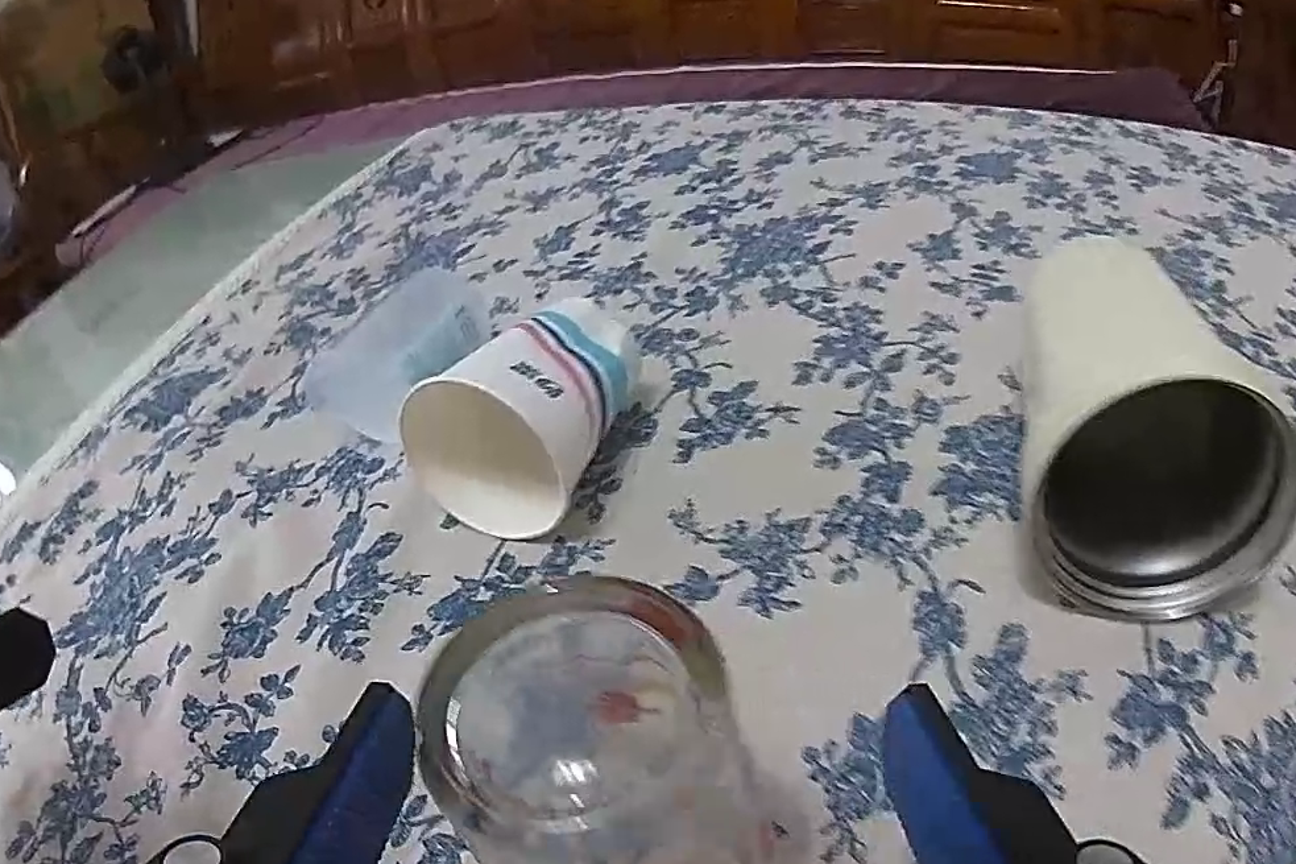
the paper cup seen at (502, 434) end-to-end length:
0.099 m
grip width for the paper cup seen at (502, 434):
0.058 m
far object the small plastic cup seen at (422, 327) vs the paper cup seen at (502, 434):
the small plastic cup
